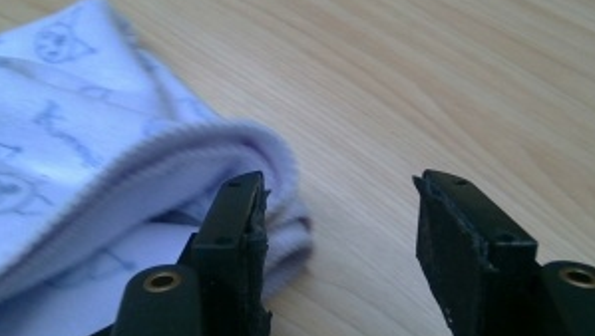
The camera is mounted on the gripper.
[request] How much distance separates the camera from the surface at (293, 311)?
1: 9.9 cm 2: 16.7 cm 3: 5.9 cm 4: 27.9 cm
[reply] 2
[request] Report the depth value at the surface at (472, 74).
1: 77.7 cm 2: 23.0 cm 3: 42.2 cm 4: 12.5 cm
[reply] 2
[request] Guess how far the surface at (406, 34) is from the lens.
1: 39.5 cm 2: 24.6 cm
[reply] 2
